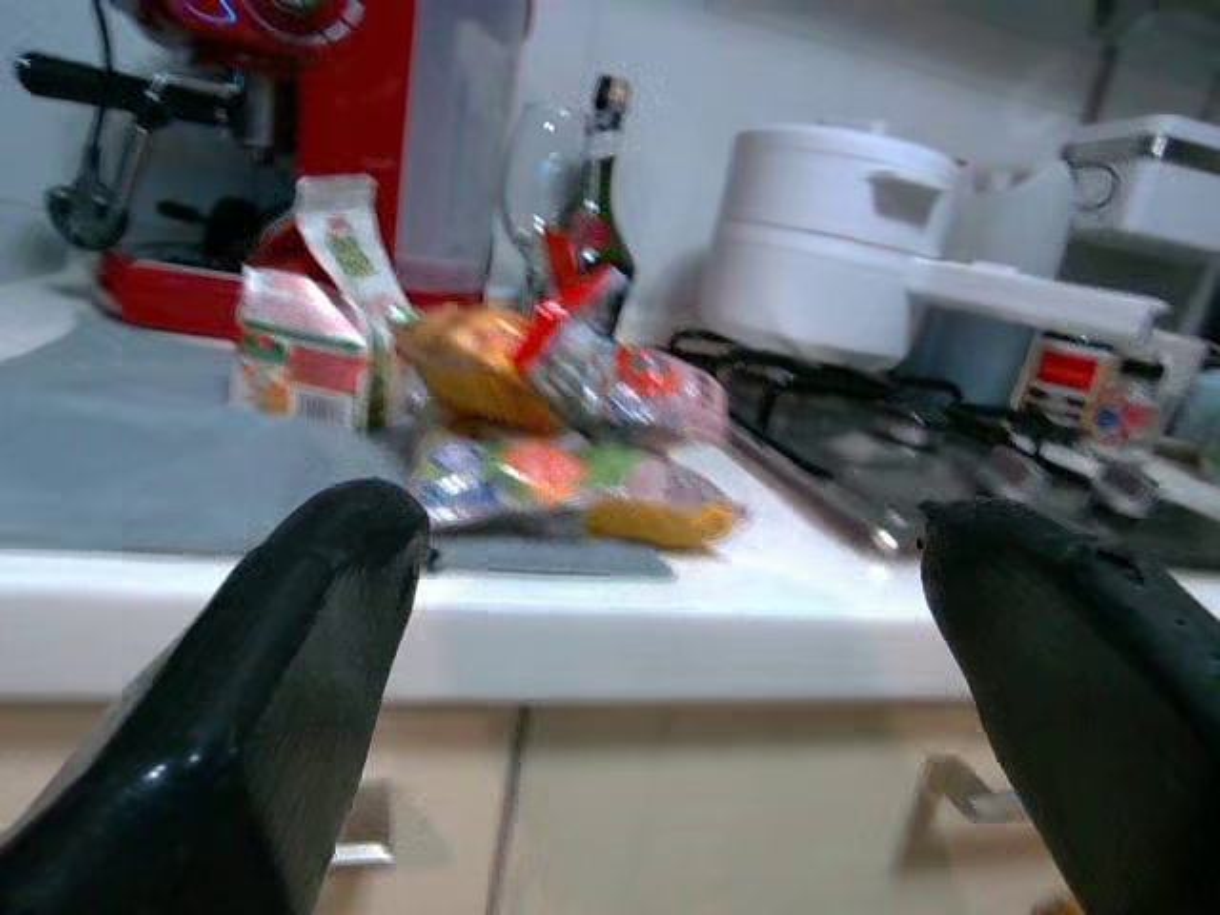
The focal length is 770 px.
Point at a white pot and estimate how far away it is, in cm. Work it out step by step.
Pixel: (874, 189)
Edges: (731, 164), (954, 204)
Apparent size = sqrt((954 - 731)^2 + (204 - 164)^2) = 227 px
True size ≈ 17.7 cm
Depth = focal length * true size / apparent size = 770 * 17.7 / 227 = 60.0 cm
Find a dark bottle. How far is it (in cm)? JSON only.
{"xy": [591, 223], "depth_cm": 66.0}
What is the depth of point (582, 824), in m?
0.294
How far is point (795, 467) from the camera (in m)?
0.417
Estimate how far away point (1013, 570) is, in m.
0.081
